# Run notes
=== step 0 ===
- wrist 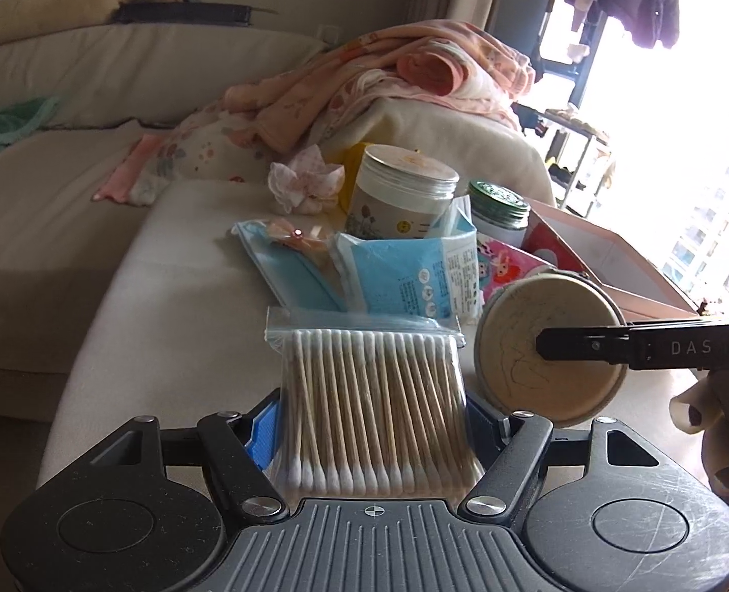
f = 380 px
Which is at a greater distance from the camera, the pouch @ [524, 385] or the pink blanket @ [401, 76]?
the pink blanket
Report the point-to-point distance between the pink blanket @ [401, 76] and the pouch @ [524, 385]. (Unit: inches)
around 15.9 inches
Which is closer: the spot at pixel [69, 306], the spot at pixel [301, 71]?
the spot at pixel [69, 306]
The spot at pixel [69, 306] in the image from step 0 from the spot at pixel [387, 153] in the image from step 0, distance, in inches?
around 16.6 inches
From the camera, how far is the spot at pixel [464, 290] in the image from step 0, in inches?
around 9.7 inches
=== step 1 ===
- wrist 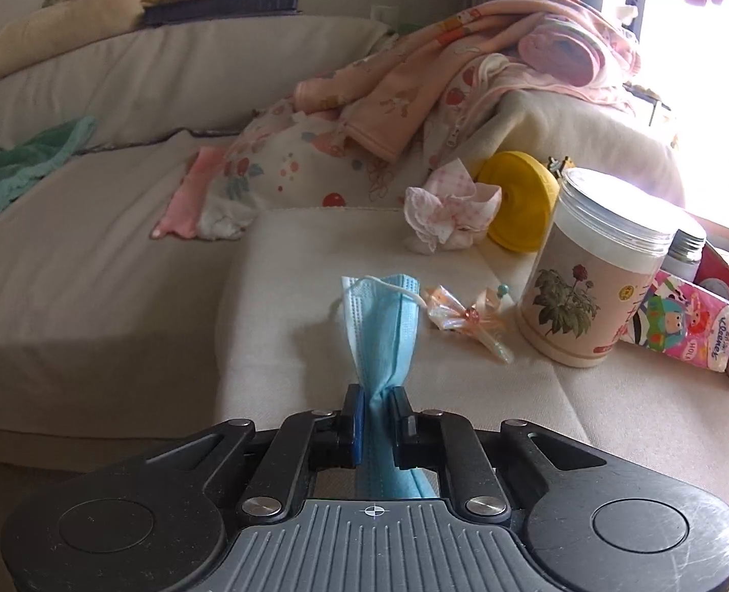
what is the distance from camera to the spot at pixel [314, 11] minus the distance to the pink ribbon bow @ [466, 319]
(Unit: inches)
around 24.0 inches
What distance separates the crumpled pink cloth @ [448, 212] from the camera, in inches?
around 10.6 inches
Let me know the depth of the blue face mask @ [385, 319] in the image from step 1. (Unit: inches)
around 7.2 inches
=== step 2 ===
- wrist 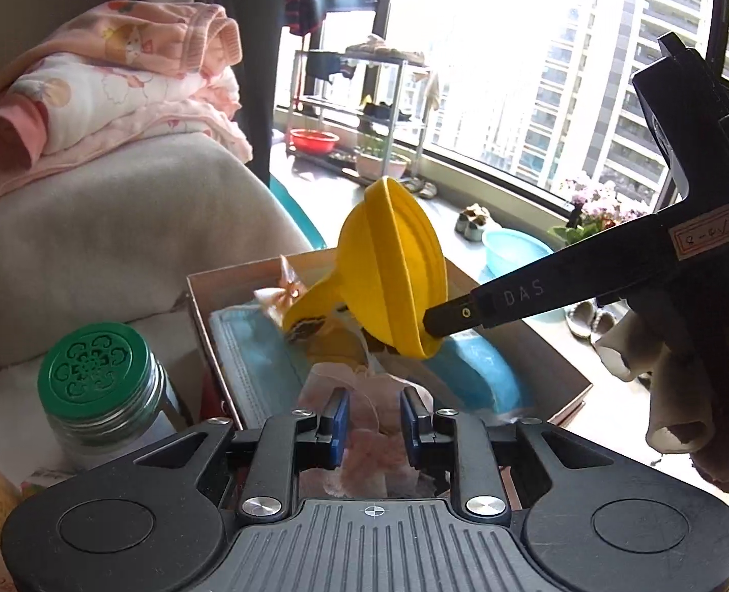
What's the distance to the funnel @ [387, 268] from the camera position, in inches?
around 7.4 inches
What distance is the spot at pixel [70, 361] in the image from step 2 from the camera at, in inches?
around 5.6 inches
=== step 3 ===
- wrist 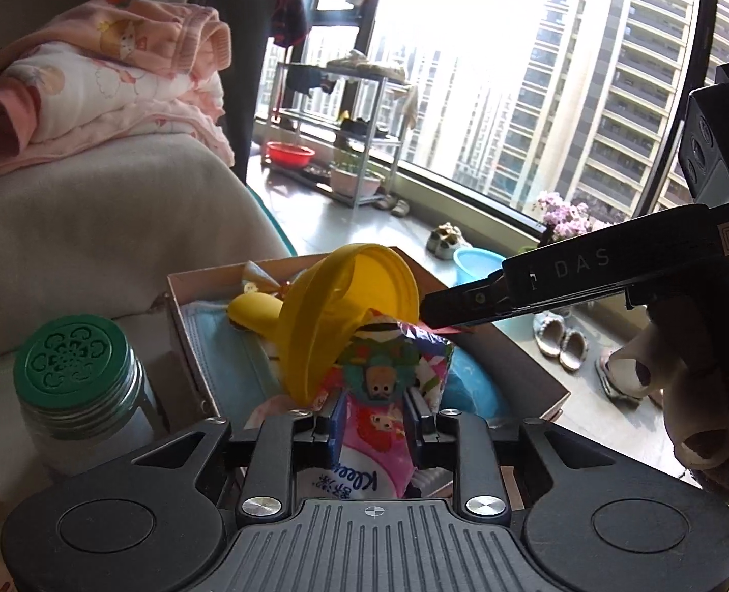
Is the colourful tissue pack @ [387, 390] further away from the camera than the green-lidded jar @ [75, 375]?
yes
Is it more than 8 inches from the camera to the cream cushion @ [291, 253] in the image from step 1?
yes
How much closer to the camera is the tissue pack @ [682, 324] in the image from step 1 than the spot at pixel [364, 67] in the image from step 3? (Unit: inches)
60.9 inches
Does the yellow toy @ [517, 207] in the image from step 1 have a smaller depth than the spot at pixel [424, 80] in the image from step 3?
yes
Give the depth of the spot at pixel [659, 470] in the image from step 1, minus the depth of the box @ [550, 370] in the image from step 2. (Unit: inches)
-3.1 inches
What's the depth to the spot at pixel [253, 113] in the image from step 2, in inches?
around 32.1 inches
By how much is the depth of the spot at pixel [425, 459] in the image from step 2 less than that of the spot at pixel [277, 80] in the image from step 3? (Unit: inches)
84.5 inches
